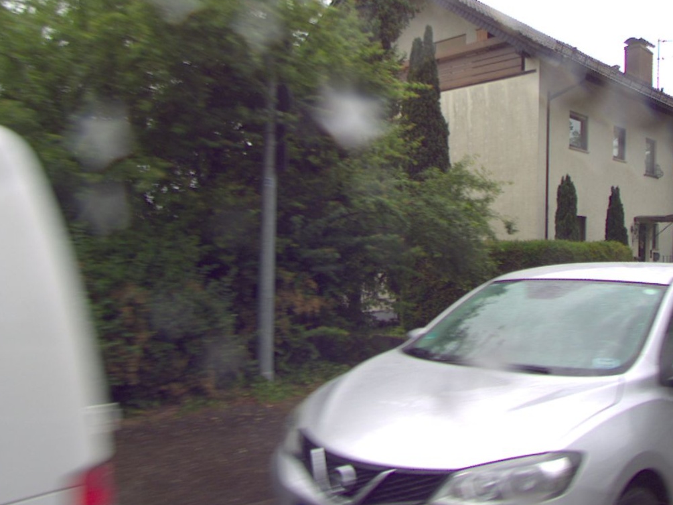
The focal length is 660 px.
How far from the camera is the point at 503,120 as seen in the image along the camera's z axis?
18.3m

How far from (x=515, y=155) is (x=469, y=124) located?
5.79 feet

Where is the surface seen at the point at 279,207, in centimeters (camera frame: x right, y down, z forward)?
(-70, -52, 808)

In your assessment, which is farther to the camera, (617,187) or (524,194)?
(617,187)

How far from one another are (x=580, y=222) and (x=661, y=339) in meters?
13.8

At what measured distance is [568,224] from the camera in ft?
55.9

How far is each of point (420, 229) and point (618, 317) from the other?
3719mm

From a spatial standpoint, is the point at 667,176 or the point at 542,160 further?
the point at 667,176

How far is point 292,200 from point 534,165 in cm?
1162

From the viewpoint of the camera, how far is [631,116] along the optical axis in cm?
2175

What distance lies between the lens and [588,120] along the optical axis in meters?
19.8

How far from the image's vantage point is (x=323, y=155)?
8.34 metres

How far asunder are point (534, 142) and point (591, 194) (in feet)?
11.0

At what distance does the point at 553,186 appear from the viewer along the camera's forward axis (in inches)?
715

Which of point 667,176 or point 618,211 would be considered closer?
point 618,211

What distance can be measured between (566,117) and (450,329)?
16.0 meters

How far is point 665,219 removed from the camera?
23.7m

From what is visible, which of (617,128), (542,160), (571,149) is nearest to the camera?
(542,160)

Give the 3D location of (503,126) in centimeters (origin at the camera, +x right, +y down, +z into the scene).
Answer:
(456, -331, 1826)

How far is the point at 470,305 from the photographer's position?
14.3 feet

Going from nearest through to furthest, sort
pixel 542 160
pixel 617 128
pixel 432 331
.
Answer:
pixel 432 331 → pixel 542 160 → pixel 617 128

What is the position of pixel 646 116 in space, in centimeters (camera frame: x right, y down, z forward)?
(1039, -441, 2258)

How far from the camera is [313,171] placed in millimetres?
8153
